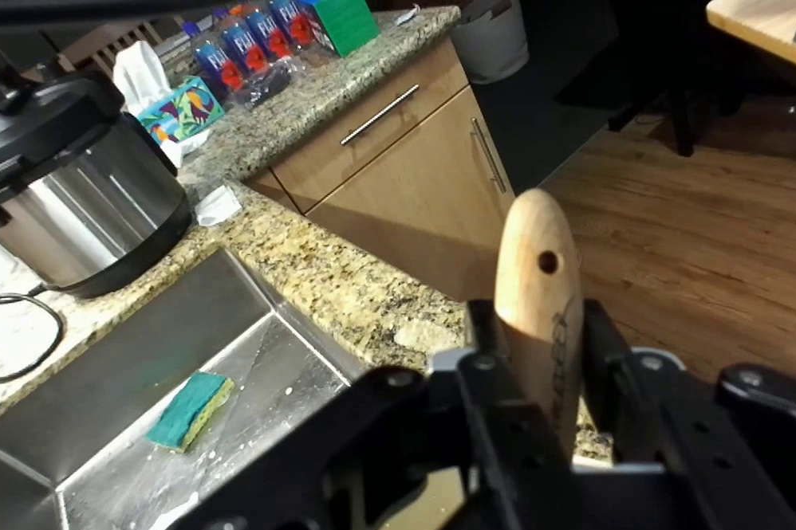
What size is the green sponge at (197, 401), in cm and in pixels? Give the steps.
Real size ≈ 11.4 cm
Endpoints: (163, 446), (218, 375)
Size in pixels = sqrt((218 - 163)^2 + (446 - 375)^2) = 90 px
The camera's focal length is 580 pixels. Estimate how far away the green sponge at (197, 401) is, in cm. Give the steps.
Depth = focal length * real size / size in pixels = 580 * 11.4 / 90 = 73.5 cm
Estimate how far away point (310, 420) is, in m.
0.110
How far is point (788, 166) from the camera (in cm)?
166.9
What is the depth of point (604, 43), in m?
2.673
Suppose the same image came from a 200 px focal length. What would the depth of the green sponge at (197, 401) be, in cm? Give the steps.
Depth = focal length * real size / size in pixels = 200 * 11.4 / 90 = 25.3 cm
